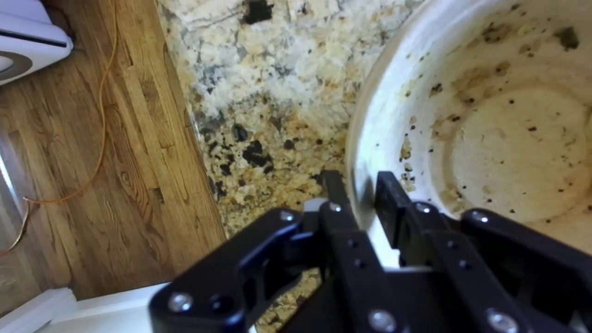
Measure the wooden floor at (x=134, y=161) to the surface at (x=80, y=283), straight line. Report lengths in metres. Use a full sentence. A straight line from the wooden floor at (x=134, y=161) to the surface at (x=80, y=283) would be 0.644 meters long.
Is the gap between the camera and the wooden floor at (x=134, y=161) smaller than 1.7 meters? Yes
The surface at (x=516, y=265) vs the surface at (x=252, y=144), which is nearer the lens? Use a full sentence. Checking the surface at (x=516, y=265) against the surface at (x=252, y=144), the one with less depth is the surface at (x=516, y=265).
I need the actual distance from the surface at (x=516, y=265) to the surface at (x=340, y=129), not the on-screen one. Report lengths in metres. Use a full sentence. The distance separating the surface at (x=516, y=265) and the surface at (x=340, y=129) is roughly 0.140 meters.
